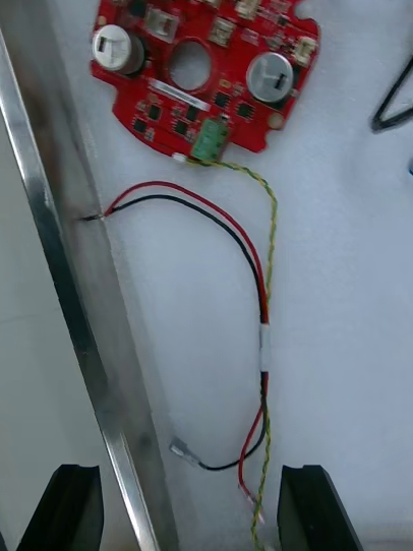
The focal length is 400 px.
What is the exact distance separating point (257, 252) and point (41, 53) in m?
0.130

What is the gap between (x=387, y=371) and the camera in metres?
0.185

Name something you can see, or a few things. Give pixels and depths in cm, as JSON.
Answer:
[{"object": "metal tray", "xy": [61, 255], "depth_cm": 16.6}, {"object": "round red circuit board", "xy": [205, 59], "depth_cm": 16.4}]

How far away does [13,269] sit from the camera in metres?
0.210

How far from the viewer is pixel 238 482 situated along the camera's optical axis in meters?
0.207

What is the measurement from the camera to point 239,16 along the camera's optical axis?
152 millimetres

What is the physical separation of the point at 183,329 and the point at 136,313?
25mm

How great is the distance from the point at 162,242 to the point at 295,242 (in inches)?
2.41

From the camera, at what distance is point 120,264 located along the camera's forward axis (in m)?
0.196

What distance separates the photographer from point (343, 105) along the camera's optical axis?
6.52 inches

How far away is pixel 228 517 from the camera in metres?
0.212

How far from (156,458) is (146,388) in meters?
0.037

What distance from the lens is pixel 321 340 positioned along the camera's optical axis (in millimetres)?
187

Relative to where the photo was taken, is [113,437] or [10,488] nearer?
[113,437]

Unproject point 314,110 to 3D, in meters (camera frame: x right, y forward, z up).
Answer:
(0.045, 0.168, 0.068)

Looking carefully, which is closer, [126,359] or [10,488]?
[126,359]

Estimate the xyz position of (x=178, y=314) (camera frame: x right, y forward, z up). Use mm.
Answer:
(-14, 196, -19)
